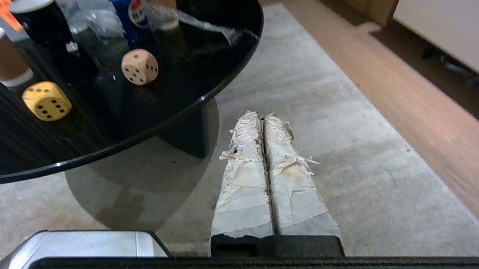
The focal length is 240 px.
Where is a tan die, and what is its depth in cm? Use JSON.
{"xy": [140, 66], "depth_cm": 43.8}
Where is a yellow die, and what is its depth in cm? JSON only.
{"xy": [46, 101], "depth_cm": 39.7}
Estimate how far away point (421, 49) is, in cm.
119.5
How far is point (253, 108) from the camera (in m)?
0.988
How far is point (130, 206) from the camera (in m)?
0.777
